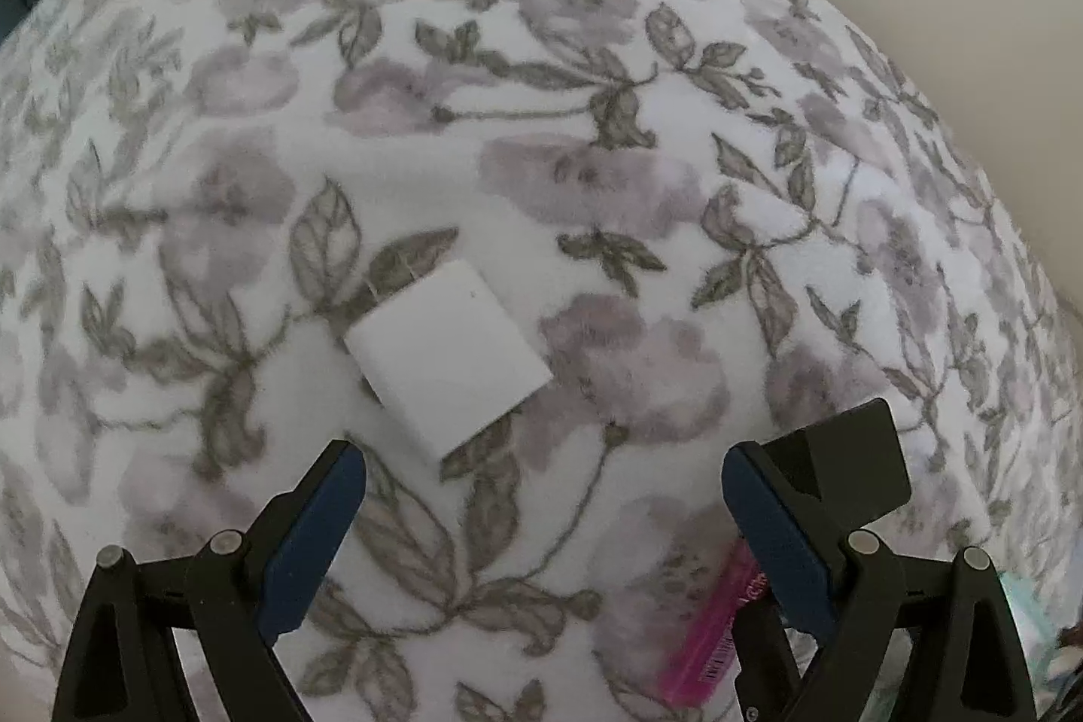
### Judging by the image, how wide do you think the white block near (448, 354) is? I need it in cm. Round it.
4 cm

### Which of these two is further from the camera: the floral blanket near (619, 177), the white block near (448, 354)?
the floral blanket

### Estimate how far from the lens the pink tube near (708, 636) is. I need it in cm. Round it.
12 cm

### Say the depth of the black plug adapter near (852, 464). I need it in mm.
114 mm

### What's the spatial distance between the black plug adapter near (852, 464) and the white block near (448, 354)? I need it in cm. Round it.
12 cm

